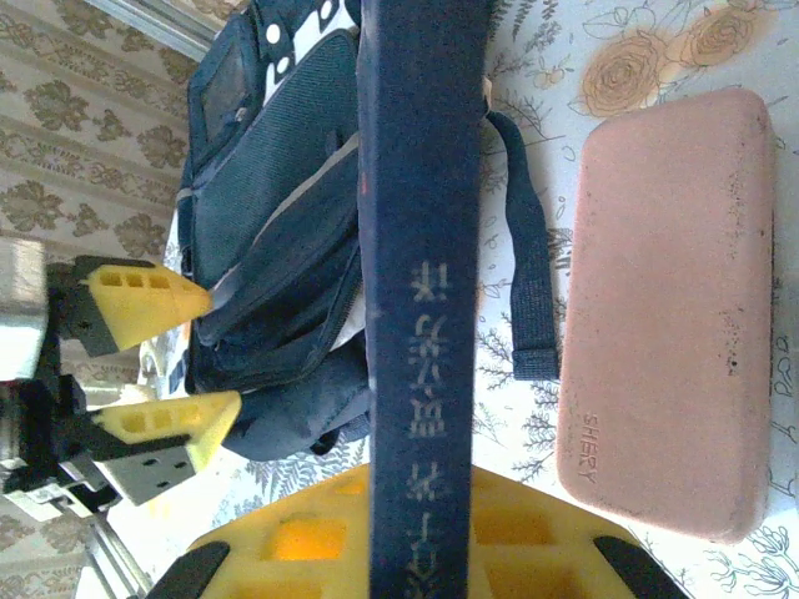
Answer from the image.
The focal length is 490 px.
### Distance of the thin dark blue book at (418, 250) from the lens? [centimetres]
I'd say 4.8 cm.

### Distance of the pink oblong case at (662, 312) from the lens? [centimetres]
I'd say 17.7 cm.

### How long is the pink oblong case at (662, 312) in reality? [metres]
Around 0.158 m, longest side.

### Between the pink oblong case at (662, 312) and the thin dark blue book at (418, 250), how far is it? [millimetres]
160 mm

